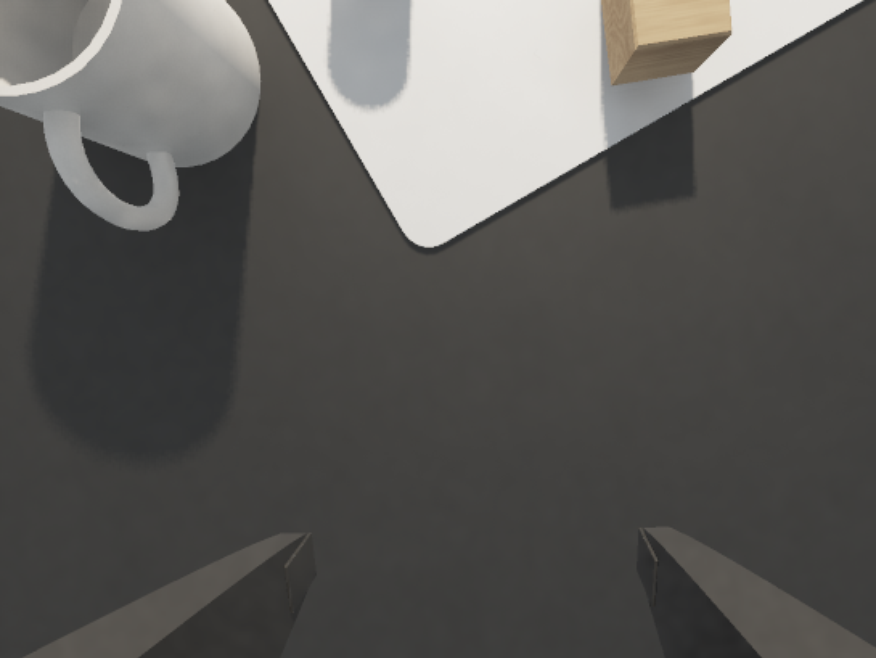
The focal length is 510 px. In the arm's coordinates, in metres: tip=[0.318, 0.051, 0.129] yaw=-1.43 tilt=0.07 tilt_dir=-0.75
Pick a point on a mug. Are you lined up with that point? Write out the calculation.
Mug: pixel (130, 89)
Spot straight below the gripper: (477, 403)
Error right in the image ~ -0.120 m
Error up in the image ~ 0.137 m
Image right, in the arm's axes = (cos(yaw), sin(yaw)) = (cos(-1.43), sin(-1.43)) = (0.140, -0.990)
Image up, in the arm's axes = (-sin(yaw), cos(yaw)) = (0.990, 0.140)
Move = error right * image right + error up * image up = -0.120 * (0.140, -0.990) + 0.137 * (0.990, 0.140) = (0.119, 0.138) m
Target = tip + move = (0.318, 0.051) + (0.119, 0.138) = (0.437, 0.189) m
Length of the move = sqrt(0.119**2 + 0.138**2) = 0.182 m
Lined up (within 0.02 m)? 0.182 >= 0.02, so no
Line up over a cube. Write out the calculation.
Cube: pixel (663, 36)
Spot straight below the gripper: (477, 403)
Error right in the image ~ 0.086 m
Error up in the image ~ 0.171 m
Image right, in the arm's axes = (cos(yaw), sin(yaw)) = (cos(-1.43), sin(-1.43)) = (0.140, -0.990)
Image up, in the arm's axes = (-sin(yaw), cos(yaw)) = (0.990, 0.140)
Move = error right * image right + error up * image up = 0.086 * (0.140, -0.990) + 0.171 * (0.990, 0.140) = (0.181, -0.061) m
Target = tip + move = (0.318, 0.051) + (0.181, -0.061) = (0.499, -0.010) m
Length of the move = sqrt(0.181**2 + (-0.061)**2) = 0.191 m
Lined up before the move (within 0.02 m)? 0.191 >= 0.02, so no
